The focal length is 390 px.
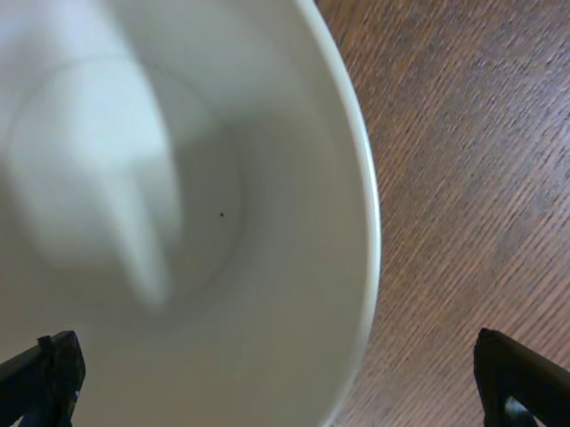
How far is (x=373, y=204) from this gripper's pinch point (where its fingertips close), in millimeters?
50

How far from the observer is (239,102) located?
12.7 centimetres

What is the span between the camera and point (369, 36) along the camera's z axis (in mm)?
119

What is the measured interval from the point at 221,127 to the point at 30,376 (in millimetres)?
89

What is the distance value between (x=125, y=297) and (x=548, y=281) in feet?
0.512

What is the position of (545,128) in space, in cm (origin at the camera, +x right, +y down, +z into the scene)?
(8.1, -2.6, 12.2)

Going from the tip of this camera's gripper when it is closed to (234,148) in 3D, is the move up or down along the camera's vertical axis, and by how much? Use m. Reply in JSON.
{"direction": "up", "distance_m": 0.057}

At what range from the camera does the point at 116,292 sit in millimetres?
152

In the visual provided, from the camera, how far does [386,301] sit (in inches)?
5.63

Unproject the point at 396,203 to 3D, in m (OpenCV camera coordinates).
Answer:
(0.038, -0.003, 0.133)

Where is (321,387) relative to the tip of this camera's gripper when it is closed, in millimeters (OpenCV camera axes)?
(12, 3, -11)

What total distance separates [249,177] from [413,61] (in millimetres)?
64

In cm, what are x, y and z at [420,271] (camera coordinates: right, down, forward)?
(4.8, 2.0, 13.9)

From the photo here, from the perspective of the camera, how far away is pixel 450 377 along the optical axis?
0.149 m

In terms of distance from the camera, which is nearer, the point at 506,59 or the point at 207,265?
the point at 506,59

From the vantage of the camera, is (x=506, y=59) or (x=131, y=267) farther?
(x=131, y=267)

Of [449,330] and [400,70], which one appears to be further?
[449,330]

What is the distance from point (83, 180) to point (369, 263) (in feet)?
0.383

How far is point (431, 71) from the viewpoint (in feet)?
0.396

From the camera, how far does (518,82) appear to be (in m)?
0.119

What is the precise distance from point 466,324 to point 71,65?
16.7cm

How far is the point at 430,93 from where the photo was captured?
122 millimetres

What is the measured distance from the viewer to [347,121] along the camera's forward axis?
64 mm

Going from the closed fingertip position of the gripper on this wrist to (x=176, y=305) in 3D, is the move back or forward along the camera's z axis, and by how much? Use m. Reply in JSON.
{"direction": "forward", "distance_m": 0.056}

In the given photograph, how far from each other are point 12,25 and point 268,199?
104 millimetres
